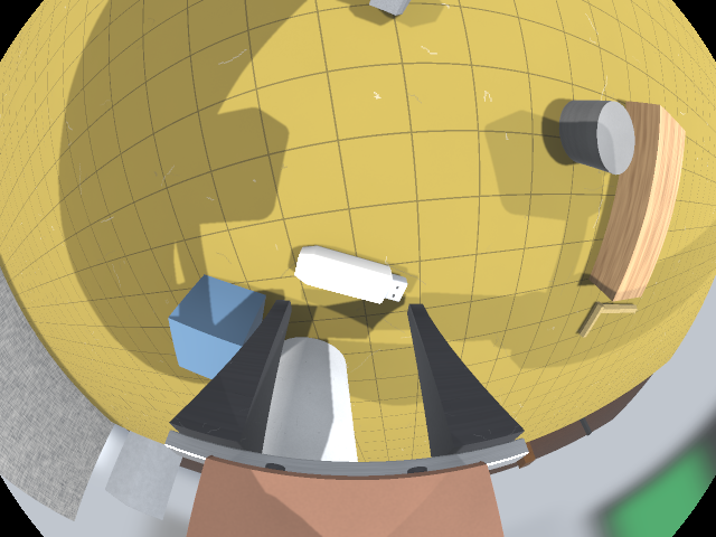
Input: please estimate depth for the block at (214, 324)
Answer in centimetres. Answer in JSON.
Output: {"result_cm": 9.8}
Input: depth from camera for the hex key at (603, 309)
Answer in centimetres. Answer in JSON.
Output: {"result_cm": 12.9}
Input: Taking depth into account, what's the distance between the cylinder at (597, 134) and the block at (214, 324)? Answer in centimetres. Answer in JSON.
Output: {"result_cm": 18.0}
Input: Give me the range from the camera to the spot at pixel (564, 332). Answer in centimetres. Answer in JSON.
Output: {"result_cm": 14.8}
